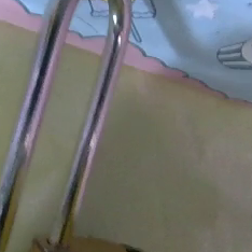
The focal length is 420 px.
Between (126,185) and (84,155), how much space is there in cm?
3.0

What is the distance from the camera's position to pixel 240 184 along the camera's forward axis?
135 millimetres

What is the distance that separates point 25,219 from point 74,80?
1.52 inches

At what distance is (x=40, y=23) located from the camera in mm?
103

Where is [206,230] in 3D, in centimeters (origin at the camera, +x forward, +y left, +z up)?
(12.6, -2.3, -3.1)

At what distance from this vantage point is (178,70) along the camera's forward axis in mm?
121

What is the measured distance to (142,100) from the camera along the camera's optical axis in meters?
0.122

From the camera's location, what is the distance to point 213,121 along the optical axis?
134mm

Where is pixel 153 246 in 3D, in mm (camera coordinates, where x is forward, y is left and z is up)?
(116, -7, -33)

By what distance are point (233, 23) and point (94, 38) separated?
0.111 ft

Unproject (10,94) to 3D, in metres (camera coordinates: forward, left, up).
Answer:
(0.102, 0.029, 0.008)

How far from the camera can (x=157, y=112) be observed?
124 mm

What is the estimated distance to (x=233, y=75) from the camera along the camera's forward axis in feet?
0.390

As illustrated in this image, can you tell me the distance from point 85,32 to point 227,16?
0.113ft

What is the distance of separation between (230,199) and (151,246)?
3.2 centimetres

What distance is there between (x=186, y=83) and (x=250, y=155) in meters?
0.032

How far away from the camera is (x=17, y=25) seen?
4.17 inches

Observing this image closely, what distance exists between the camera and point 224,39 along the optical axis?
3.91 inches
